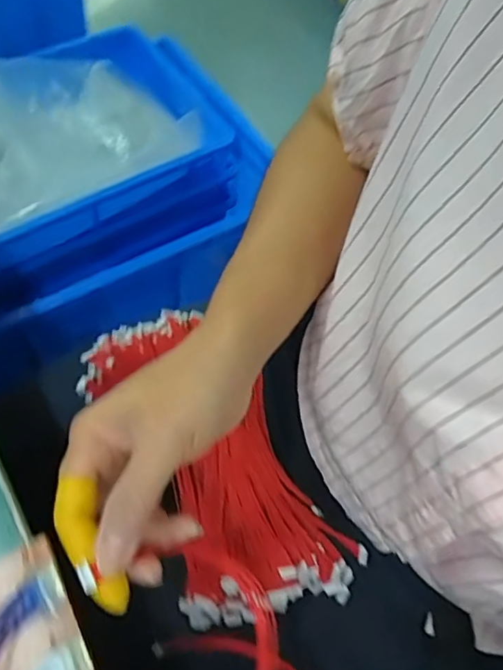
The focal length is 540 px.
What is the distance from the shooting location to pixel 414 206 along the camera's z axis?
0.833 feet

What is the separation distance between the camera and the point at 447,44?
0.757ft

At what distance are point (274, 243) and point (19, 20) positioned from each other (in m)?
1.15

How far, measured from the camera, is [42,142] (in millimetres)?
755

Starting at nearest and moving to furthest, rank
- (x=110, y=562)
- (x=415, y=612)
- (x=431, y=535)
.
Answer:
(x=110, y=562) < (x=431, y=535) < (x=415, y=612)

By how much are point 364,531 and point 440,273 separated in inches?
8.27

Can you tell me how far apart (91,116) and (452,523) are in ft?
2.44

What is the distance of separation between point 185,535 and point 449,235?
19.1 centimetres

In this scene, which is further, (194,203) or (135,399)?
(194,203)

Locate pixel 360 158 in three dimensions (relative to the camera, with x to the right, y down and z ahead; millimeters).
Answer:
(72, -117, 372)

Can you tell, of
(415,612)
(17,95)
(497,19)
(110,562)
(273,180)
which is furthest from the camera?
(17,95)

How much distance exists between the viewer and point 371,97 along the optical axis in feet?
1.04

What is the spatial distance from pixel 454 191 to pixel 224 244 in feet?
1.73

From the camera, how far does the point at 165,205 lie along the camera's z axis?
2.502 feet

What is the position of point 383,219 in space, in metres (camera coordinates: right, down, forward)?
(0.066, -0.059, 0.285)

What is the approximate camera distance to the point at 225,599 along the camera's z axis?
361mm

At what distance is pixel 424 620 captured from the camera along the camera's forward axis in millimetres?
352

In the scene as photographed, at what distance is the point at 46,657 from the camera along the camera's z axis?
0.716 ft

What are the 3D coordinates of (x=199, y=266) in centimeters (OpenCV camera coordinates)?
(-7.3, -9.3, 74.3)

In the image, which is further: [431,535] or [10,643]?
[431,535]

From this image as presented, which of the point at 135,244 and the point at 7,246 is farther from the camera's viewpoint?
the point at 135,244

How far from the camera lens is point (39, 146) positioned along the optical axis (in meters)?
0.75

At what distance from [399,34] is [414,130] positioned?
0.213 ft
